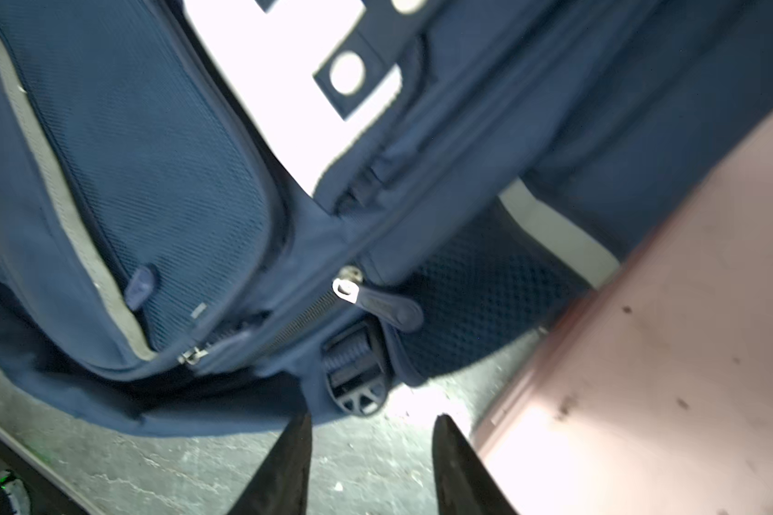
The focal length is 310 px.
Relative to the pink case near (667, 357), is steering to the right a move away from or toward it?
Toward.
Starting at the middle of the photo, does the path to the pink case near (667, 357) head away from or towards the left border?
Away from.
